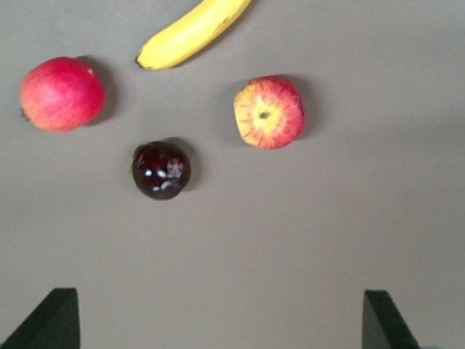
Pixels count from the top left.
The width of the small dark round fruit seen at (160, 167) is 5.9 centimeters.
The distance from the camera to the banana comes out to 46.1 centimeters.
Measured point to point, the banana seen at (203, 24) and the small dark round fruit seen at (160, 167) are 14.7 centimeters apart.
